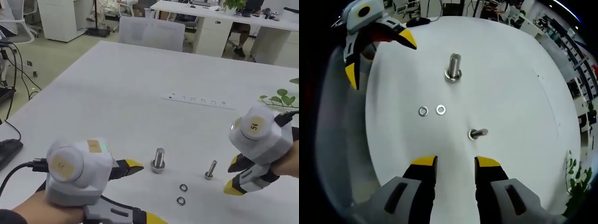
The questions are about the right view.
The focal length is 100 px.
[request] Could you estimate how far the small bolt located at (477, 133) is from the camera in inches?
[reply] 5.7 in
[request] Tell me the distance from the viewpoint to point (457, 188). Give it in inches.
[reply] 5.9 in
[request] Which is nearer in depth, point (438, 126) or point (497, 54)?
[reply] point (438, 126)
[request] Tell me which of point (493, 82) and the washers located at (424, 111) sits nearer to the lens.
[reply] the washers located at (424, 111)
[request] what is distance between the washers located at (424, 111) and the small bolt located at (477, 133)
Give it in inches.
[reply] 4.2 in
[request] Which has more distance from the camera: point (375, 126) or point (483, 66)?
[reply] point (483, 66)
